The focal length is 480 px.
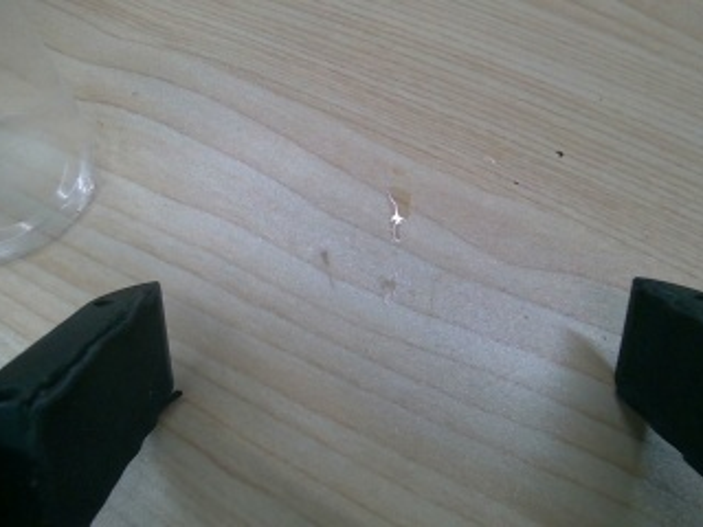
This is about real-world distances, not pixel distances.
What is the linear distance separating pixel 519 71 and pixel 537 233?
0.181ft

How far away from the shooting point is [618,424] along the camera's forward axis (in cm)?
9.4

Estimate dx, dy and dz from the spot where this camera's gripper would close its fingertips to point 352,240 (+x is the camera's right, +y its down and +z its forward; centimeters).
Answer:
(-0.8, -1.4, 0.1)

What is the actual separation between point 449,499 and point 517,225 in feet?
0.208

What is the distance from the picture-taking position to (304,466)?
9.1cm

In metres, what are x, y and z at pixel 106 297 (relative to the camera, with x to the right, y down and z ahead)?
(-0.040, 0.006, 0.077)

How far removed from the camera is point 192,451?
0.092 metres

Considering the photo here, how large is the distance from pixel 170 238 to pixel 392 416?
0.065 metres

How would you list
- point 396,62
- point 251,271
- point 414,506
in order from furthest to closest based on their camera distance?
point 396,62
point 251,271
point 414,506

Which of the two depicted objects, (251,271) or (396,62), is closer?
(251,271)

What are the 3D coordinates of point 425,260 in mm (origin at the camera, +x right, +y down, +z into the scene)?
(17, -1, 111)

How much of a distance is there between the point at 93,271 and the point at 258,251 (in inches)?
1.50

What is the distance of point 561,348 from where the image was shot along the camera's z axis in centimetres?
10.2

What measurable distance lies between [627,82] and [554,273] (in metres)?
0.070

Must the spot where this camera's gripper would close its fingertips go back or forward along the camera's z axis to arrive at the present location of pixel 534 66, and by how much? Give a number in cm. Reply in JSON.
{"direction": "forward", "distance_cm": 2.7}

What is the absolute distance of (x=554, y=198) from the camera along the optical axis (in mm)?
119

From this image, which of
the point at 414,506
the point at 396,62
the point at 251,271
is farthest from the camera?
the point at 396,62

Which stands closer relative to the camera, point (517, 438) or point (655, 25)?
point (517, 438)

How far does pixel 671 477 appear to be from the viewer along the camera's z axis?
90 millimetres

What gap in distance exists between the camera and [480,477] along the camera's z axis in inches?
3.55

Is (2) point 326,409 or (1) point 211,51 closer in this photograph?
(2) point 326,409

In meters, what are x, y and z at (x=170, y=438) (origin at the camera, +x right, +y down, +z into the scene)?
(-0.036, 0.034, 0.093)

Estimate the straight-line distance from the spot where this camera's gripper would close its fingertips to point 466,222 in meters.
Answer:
0.027

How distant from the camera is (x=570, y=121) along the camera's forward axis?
0.130 metres

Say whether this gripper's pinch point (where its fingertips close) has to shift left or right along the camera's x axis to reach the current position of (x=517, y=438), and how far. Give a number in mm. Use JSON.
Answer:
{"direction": "right", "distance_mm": 24}

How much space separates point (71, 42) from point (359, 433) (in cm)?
14.2

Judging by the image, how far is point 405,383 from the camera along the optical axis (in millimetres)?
98
